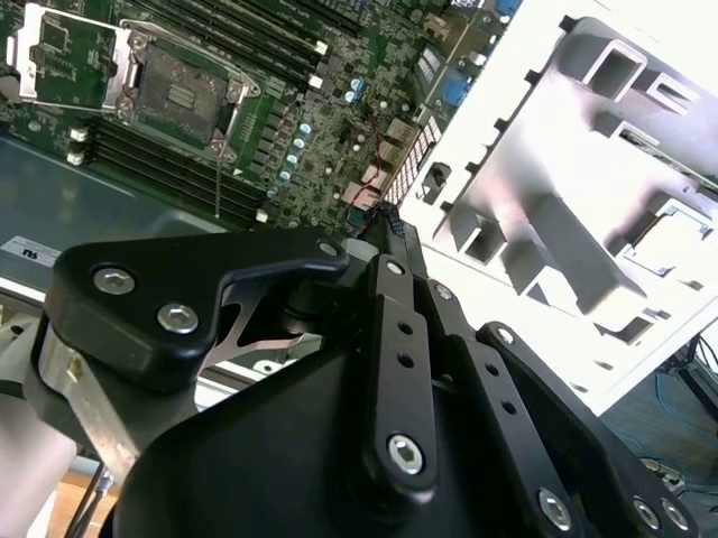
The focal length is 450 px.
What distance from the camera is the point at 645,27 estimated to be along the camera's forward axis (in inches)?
11.90

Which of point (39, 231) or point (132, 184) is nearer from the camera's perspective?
point (39, 231)

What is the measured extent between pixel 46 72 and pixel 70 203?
98 mm

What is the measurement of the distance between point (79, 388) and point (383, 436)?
0.053 metres

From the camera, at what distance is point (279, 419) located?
0.069m

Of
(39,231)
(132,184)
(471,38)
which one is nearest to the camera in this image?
(471,38)

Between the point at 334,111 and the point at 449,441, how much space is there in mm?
289

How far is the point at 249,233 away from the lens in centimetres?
10.7

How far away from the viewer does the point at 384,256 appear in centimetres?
12.7

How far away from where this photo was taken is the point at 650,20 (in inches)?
11.81

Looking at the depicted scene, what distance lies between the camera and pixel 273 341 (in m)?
0.111

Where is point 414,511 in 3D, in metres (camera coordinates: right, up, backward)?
(0.008, -0.035, -0.062)

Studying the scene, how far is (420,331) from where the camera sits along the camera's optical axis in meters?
0.098

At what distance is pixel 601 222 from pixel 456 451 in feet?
1.199

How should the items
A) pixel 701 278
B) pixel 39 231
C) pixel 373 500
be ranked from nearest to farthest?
pixel 373 500, pixel 39 231, pixel 701 278

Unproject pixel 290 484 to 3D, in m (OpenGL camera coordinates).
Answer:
(-0.009, -0.030, -0.061)

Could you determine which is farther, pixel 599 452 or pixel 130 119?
pixel 130 119

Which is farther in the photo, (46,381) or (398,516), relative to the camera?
(46,381)

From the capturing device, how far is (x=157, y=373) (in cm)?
7.1

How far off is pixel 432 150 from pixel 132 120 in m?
0.255

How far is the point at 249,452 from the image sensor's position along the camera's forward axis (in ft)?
0.203

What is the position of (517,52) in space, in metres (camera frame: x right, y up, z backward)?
(0.061, 0.082, -0.168)

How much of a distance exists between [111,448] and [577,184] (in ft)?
1.249
